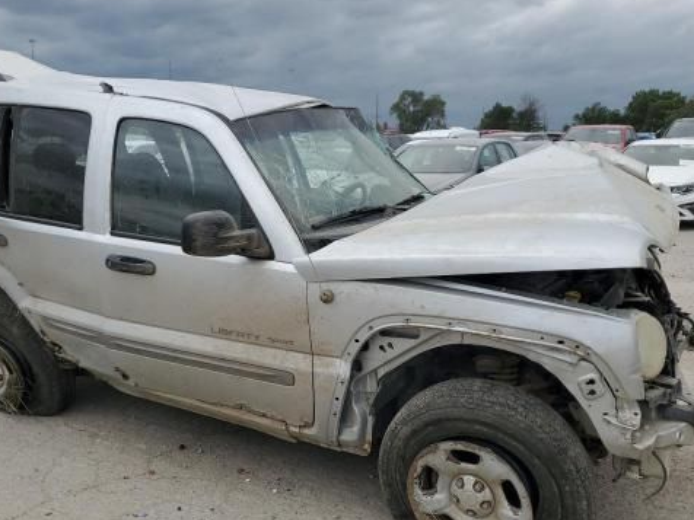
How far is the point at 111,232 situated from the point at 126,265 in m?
0.21

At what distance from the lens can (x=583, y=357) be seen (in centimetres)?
265

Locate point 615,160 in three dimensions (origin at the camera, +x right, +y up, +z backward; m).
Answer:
(1.61, 0.60, -4.43)

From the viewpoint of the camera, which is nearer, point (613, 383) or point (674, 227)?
point (613, 383)

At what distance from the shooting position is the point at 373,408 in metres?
3.14

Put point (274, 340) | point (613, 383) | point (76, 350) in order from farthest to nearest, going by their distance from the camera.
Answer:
point (76, 350)
point (274, 340)
point (613, 383)

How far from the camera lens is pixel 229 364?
3.34m

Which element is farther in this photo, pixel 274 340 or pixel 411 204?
pixel 411 204

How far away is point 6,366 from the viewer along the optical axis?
4.32 meters

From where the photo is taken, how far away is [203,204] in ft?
11.0

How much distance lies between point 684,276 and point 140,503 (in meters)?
6.80

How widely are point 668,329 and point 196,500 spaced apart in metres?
2.35

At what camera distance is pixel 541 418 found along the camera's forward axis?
2.77 metres

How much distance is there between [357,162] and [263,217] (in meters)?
1.08

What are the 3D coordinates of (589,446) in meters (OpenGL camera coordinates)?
(1.01, -0.78, -3.05)

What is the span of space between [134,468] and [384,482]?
1.47 meters

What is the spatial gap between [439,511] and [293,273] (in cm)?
117

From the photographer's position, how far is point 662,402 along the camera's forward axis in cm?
283

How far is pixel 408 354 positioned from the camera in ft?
9.72

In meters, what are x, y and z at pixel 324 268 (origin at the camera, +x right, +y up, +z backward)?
(-0.10, -0.04, -3.00)

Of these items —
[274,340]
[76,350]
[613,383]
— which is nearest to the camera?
[613,383]

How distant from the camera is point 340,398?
310 cm

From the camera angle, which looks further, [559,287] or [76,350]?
[76,350]
